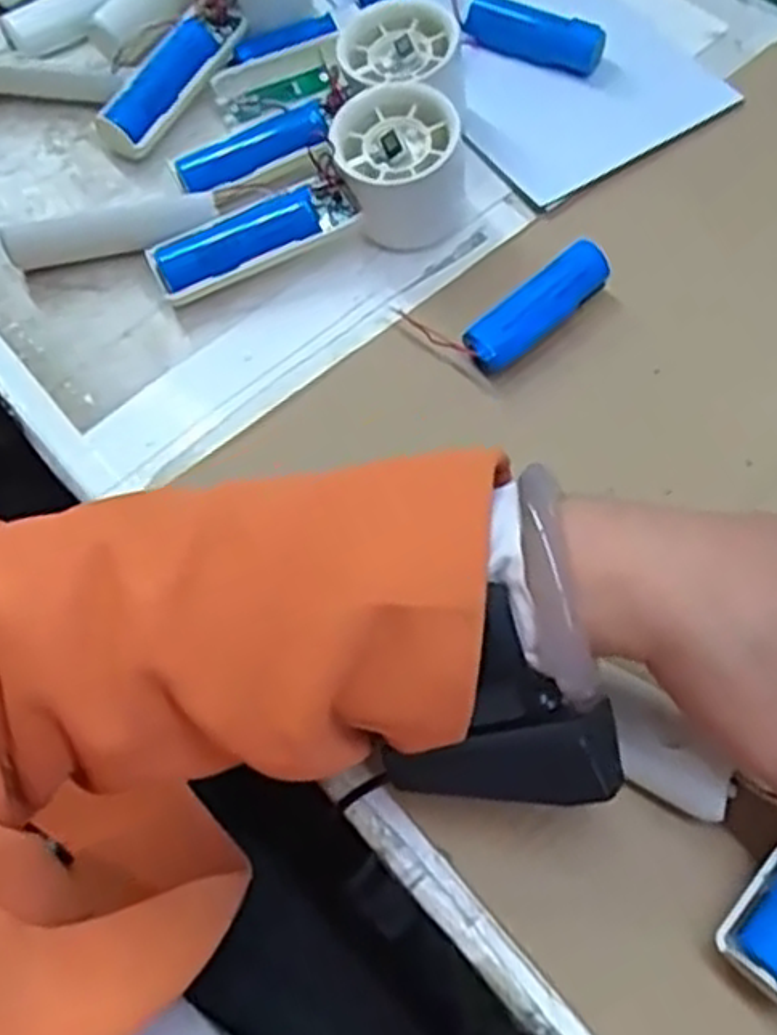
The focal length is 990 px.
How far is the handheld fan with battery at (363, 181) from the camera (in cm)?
44.8
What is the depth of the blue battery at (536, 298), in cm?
43.3
